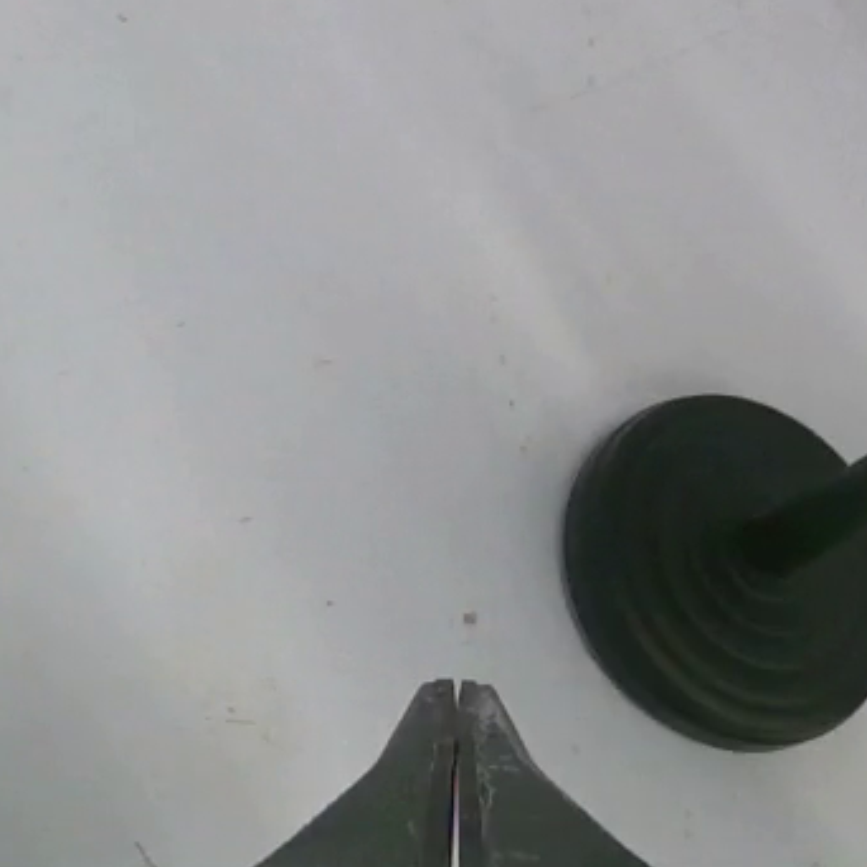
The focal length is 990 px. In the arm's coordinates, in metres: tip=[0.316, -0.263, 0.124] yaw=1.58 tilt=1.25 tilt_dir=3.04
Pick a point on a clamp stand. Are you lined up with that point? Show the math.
Clamp stand: pixel (726, 551)
Going straight down, the gripper lands at: (320, 786)
Gap right in the picture ~ 0.119 m
Gap up in the picture ~ 0.072 m
Picture right, in the arm's axes = (cos(yaw), sin(yaw)) = (cos(1.58), sin(1.58)) = (-0.009, 1.000)
Picture up, in the arm's axes = (-sin(yaw), cos(yaw)) = (-1.000, -0.009)
Move = gap right * picture right + gap up * picture up = 0.119 * (-0.009, 1.000) + 0.072 * (-1.000, -0.009) = (-0.073, 0.118) m
Goal = tip + move = (0.316, -0.263) + (-0.073, 0.118) = (0.243, -0.145) m
Length of the move = sqrt((-0.073)**2 + 0.118**2) = 0.139 m
Lined up (within 0.02 m)? 0.139 >= 0.02, so no
